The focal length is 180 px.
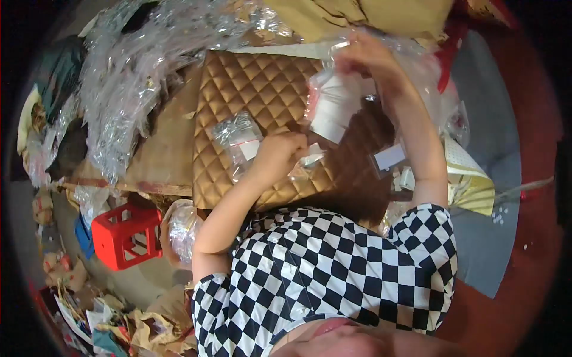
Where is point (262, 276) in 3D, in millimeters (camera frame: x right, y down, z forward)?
(-43, 151, 265)

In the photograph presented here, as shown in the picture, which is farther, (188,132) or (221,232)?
(188,132)

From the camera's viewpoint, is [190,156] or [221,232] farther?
[190,156]

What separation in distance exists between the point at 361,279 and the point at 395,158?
0.341 meters

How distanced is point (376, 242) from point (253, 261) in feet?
0.675

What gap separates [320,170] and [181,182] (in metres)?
0.349

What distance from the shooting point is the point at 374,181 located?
1.412 feet

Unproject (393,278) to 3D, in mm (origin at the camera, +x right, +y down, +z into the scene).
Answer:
(132, 123, 183)

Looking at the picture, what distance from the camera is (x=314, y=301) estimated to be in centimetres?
20.1

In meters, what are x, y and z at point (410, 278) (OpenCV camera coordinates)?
(0.150, 0.118, 0.167)

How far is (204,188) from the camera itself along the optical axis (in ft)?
1.356

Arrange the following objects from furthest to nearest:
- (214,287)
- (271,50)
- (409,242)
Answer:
1. (271,50)
2. (214,287)
3. (409,242)

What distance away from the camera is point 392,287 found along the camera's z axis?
17.3 centimetres

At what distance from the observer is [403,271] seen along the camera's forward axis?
18.1 cm

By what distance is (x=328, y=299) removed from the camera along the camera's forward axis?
0.196m

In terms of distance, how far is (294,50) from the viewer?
39.6 centimetres

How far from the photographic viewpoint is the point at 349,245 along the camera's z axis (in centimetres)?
26.0

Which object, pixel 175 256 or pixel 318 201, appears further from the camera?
pixel 175 256

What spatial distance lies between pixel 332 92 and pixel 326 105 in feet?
0.129

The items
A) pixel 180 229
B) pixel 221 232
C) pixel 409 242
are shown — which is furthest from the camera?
pixel 180 229

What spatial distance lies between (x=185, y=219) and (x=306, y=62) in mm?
702

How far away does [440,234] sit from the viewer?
18.6 centimetres

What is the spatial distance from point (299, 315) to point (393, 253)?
15.2 centimetres
